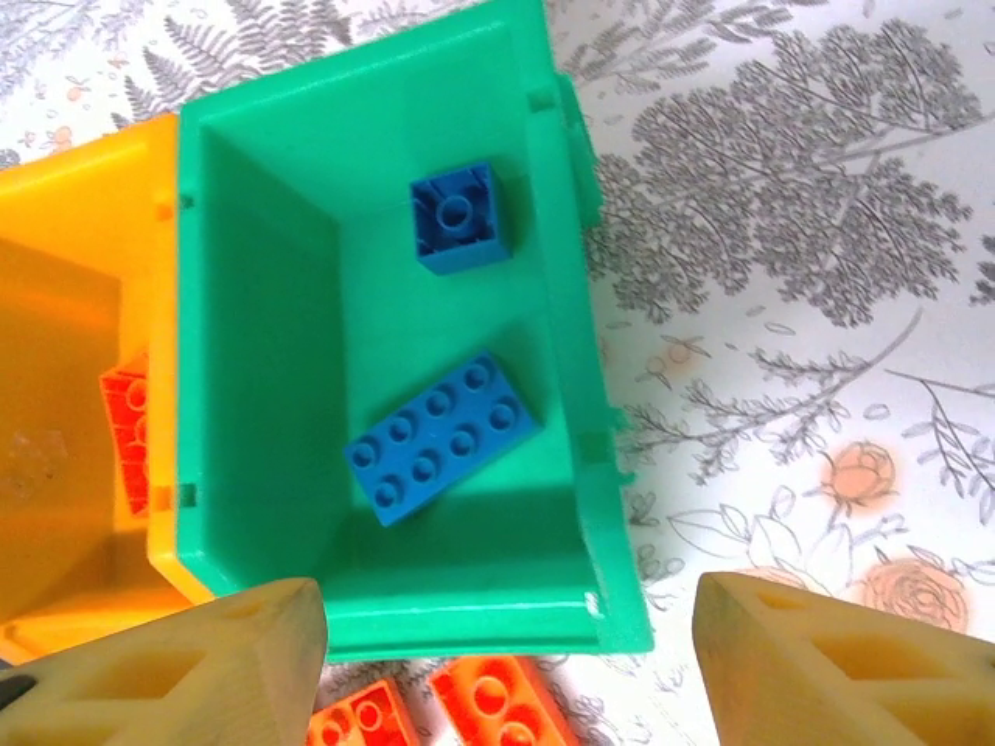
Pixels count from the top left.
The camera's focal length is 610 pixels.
Teleop check — nudging the hand 2.8 cm forward, would it still be short of the small red-orange studded plastic brick seen at (499, 703)? Answer yes or no.
=> yes
lateral offset of the dark blue lego seen at (471, 415) from the gripper fingers? Report lengths in cm. A rough figure will do.
=> 1 cm left
To aim the TCP right at the small red-orange studded plastic brick seen at (499, 703), is that up or down in the image?
=> down
What's the camera's distance to the dark blue lego seen at (471, 415)? Report lengths in cm. A rough figure will do.
=> 20 cm
